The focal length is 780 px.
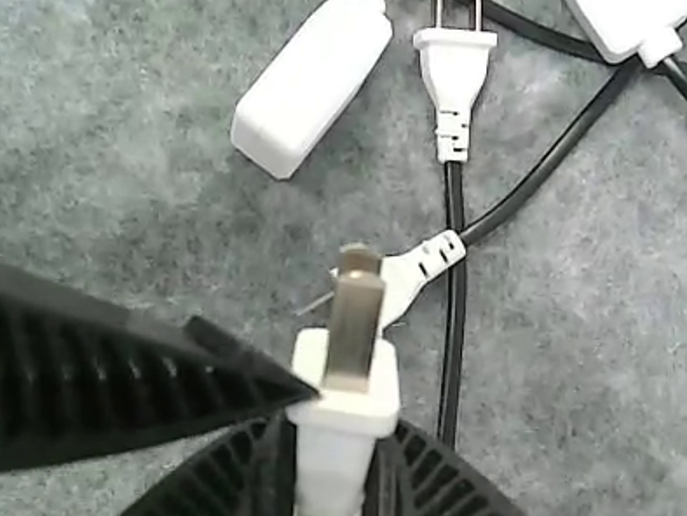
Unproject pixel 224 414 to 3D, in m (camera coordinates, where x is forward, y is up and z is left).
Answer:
(0.093, -0.018, 0.014)

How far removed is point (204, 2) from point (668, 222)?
0.524 ft

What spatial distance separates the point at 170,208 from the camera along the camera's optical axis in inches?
9.07

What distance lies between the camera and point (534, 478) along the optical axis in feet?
0.777

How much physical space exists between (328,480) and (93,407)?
40mm

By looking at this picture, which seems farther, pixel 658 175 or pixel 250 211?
pixel 658 175

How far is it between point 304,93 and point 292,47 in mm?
12

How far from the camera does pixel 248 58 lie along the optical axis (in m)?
0.238

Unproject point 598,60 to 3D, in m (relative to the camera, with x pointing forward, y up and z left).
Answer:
(0.255, 0.064, -0.083)

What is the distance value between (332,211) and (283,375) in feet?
0.459

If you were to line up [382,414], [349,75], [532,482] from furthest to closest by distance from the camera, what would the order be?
[532,482] → [349,75] → [382,414]

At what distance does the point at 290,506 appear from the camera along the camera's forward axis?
0.115m

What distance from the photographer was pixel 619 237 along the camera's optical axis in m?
0.250

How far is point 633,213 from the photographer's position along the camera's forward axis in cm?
25.2

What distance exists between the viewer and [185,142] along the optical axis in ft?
0.765

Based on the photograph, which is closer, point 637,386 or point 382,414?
point 382,414

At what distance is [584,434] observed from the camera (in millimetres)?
241
